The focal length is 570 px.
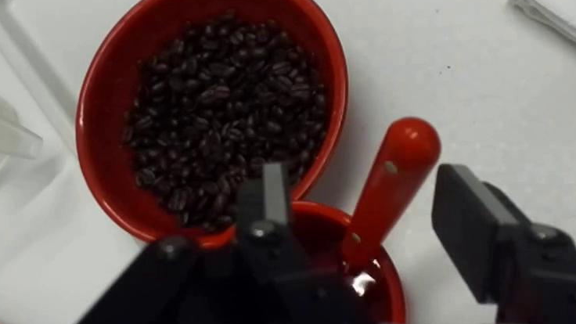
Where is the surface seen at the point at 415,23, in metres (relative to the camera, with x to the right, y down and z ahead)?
(0.076, -0.083, 0.345)

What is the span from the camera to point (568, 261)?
4.79 inches

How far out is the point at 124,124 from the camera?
0.355m

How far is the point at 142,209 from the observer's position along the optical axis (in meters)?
0.322

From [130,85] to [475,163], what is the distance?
0.688 ft

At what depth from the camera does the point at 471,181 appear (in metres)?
0.158

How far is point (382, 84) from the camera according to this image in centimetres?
34.2

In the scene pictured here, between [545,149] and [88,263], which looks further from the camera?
[88,263]

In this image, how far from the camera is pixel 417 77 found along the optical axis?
1.103 ft

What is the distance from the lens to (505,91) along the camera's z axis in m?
0.319

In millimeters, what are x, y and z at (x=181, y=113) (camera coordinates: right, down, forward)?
(-66, -30, 351)

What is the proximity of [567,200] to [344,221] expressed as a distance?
11.5 centimetres

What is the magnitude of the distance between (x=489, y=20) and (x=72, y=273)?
30.3 centimetres

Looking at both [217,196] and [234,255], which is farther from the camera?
[217,196]

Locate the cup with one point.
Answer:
(396, 294)

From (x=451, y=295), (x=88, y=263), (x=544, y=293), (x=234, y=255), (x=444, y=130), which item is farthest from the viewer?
(x=88, y=263)

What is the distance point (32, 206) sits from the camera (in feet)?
1.301

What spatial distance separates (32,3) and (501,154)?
36.6 centimetres
